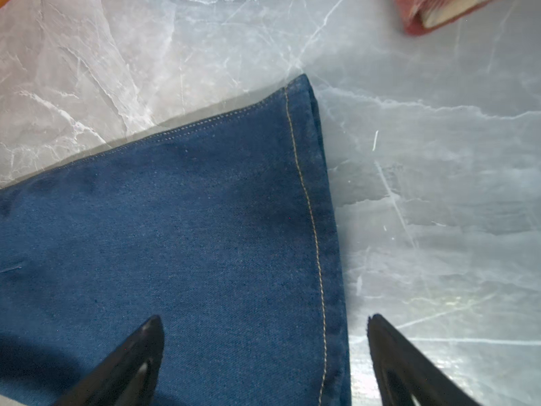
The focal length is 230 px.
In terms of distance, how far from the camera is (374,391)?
139mm

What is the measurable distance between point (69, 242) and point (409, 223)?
0.283 metres

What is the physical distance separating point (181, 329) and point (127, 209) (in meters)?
0.100

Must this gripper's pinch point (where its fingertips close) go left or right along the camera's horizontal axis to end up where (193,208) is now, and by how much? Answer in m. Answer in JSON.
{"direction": "left", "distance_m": 0.054}

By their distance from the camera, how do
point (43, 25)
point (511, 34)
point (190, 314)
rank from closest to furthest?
point (511, 34) < point (190, 314) < point (43, 25)

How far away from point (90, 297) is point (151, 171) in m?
0.128

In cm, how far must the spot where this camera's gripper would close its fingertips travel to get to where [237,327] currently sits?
7.4

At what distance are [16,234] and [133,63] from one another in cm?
20.7

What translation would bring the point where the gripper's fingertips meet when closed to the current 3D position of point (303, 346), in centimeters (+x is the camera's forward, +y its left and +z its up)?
(5.2, -2.4, -3.7)

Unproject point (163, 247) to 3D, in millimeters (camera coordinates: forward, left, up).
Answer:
(178, 84, -33)

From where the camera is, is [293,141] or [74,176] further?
[74,176]

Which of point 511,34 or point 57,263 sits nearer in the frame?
point 511,34

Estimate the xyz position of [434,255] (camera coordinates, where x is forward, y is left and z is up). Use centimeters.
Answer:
(13.1, -9.1, -2.8)

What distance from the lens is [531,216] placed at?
0.386 ft

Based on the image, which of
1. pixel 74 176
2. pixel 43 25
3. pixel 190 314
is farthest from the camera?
pixel 43 25

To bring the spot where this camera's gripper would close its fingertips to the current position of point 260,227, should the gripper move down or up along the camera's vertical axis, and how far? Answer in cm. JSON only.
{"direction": "up", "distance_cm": 3.2}

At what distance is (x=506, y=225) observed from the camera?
121 mm

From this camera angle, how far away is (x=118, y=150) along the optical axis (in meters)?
0.196

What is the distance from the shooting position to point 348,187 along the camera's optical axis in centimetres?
14.5

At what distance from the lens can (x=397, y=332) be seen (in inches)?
3.21

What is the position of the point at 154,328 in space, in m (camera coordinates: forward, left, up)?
(0.087, 0.045, -0.044)

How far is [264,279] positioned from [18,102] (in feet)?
1.202

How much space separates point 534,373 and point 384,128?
13.6 centimetres

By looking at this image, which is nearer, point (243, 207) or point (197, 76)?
point (243, 207)

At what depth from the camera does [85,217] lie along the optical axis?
0.203 meters

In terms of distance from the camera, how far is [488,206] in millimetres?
123

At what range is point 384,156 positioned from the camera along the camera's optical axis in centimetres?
13.9
